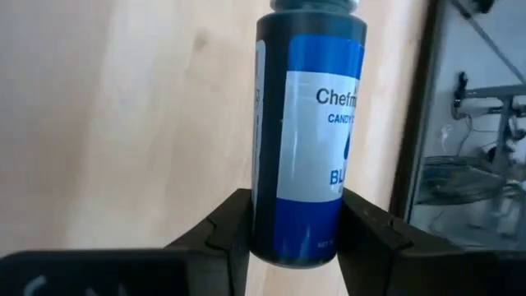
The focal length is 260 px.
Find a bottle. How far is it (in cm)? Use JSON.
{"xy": [311, 34], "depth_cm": 6.9}
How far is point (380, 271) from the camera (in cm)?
6.4
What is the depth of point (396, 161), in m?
0.31
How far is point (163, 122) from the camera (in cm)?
16.6
